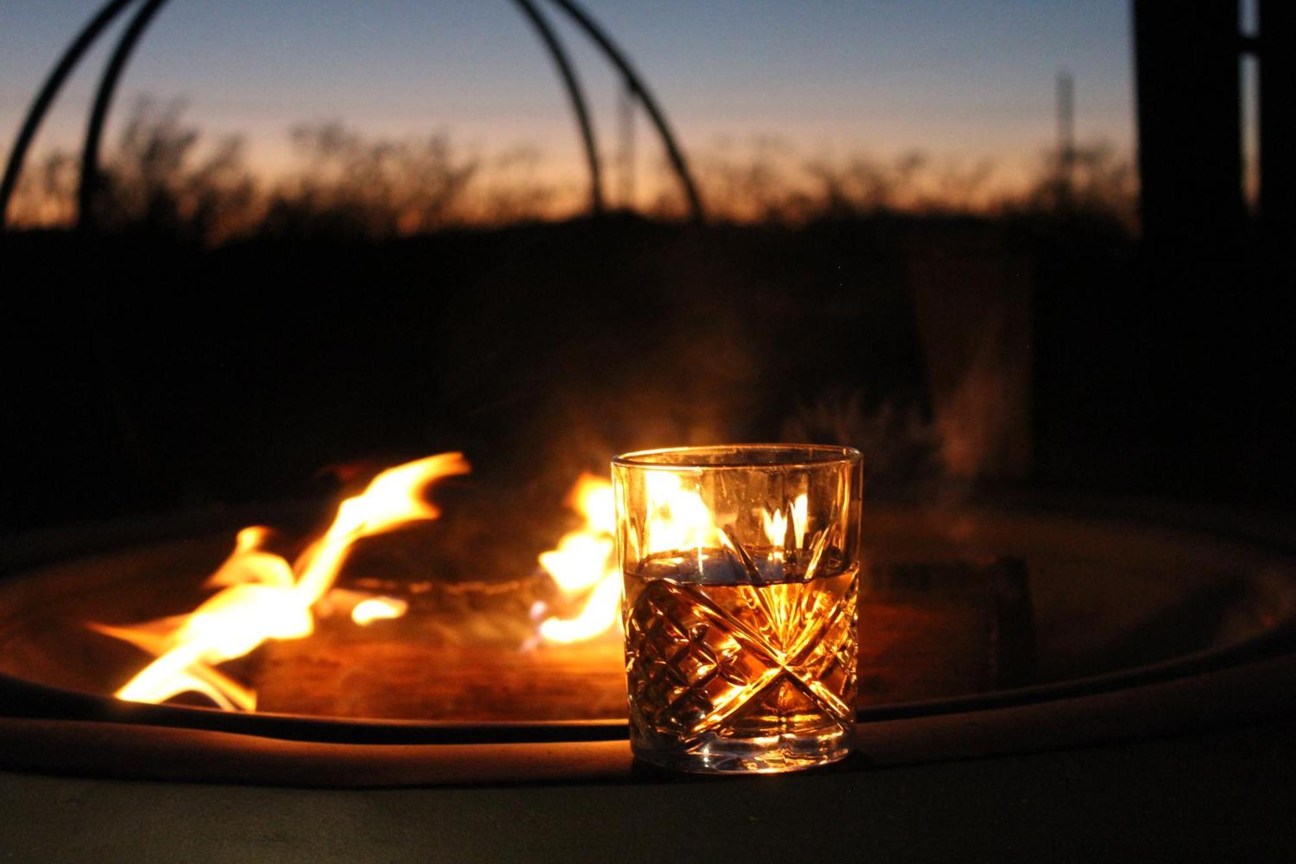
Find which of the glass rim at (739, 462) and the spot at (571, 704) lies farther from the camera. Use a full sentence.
Between the glass rim at (739, 462) and the spot at (571, 704), the object deeper in the scene is the spot at (571, 704).
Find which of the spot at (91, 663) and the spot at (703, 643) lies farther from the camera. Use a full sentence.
Between the spot at (91, 663) and the spot at (703, 643), the object deeper in the scene is the spot at (91, 663).
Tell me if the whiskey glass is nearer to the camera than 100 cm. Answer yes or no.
yes
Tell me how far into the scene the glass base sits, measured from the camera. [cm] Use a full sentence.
Looking through the camera, the glass base is about 62.1 cm away.
